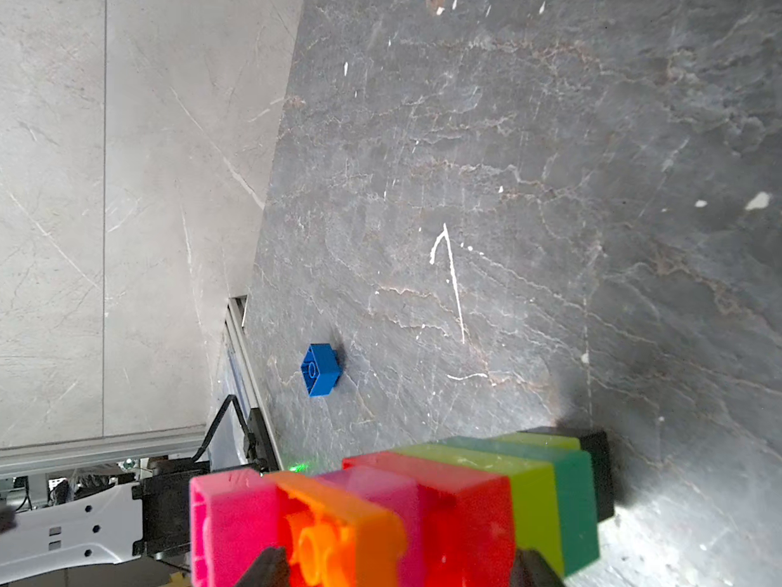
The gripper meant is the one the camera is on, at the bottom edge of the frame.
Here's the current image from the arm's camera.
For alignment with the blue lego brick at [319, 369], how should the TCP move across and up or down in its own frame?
3.0 inches to the left, 4.2 inches down.
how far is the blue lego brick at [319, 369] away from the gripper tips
10.9 inches.
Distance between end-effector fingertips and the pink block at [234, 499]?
2.4 inches.
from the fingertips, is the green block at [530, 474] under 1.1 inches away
No.
